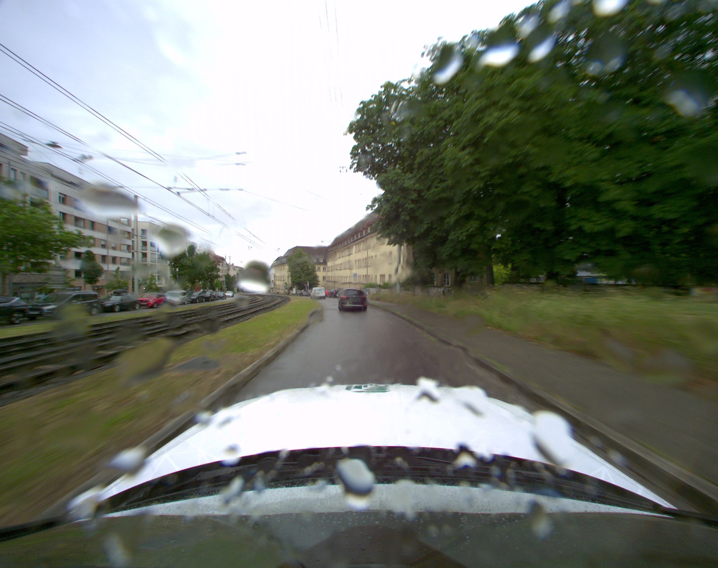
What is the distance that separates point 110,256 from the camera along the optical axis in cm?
5314

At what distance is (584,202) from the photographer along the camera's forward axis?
10.2m

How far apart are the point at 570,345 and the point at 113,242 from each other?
73858 millimetres

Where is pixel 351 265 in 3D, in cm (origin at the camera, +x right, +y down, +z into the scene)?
(-342, -444, 7323)

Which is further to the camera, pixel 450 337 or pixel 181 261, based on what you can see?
pixel 181 261

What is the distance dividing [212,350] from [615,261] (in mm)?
13559

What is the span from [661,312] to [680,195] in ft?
23.8

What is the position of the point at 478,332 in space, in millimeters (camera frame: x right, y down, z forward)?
(3217, 1404, 7561)

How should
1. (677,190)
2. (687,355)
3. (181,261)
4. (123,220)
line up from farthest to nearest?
(123,220) > (181,261) > (677,190) > (687,355)

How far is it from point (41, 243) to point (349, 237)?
6503cm

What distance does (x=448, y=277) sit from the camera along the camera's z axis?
165 feet

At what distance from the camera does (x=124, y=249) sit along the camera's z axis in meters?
66.4

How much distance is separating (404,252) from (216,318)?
102 ft

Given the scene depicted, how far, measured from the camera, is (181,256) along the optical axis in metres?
39.4

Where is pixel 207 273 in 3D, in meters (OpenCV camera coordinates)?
(-30.16, -1.61, 51.58)

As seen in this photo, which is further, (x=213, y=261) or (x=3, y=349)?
(x=213, y=261)

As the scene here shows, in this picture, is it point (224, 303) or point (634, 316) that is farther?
point (224, 303)

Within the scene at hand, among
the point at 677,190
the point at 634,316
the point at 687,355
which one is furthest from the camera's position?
the point at 677,190

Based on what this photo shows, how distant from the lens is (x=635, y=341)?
4.50 metres

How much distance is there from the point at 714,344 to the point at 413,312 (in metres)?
10.4

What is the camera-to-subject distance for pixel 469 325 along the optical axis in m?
8.92

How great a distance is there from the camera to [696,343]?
3903 millimetres

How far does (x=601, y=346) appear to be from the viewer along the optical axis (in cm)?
475
